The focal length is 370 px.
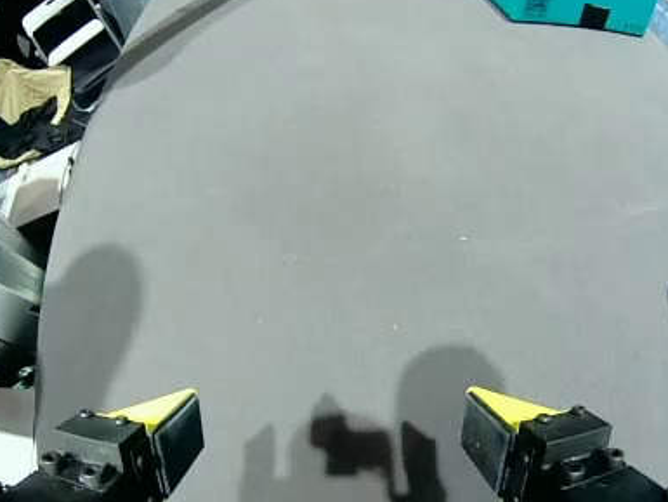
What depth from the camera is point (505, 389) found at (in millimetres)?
220

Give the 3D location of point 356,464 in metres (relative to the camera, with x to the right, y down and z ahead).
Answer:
(0.015, 0.140, 0.212)

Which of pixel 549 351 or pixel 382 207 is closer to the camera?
pixel 549 351

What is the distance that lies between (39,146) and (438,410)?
1728mm

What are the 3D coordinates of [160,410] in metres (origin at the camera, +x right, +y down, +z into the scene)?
(-0.049, 0.045, 0.089)

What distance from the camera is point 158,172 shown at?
0.35 m

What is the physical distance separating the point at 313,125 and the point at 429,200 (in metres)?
0.14

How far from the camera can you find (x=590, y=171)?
286mm

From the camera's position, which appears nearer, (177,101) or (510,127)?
(510,127)

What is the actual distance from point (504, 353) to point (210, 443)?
218mm

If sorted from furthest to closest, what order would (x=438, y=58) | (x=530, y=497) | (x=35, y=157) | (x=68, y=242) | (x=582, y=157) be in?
1. (x=35, y=157)
2. (x=438, y=58)
3. (x=68, y=242)
4. (x=582, y=157)
5. (x=530, y=497)

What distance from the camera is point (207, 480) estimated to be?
216mm

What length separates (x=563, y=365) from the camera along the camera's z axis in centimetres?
21.9

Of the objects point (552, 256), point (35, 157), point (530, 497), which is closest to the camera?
point (530, 497)

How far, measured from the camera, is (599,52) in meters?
0.37

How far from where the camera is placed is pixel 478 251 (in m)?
0.27

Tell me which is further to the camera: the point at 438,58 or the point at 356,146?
the point at 438,58

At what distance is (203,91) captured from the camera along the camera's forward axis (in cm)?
40.1

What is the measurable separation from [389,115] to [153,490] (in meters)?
0.35

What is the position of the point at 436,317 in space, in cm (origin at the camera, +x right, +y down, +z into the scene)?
(7.2, 4.6, 25.0)

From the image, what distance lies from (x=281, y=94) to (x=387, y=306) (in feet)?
0.85

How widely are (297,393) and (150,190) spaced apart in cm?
25.1

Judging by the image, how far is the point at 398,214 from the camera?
0.952ft
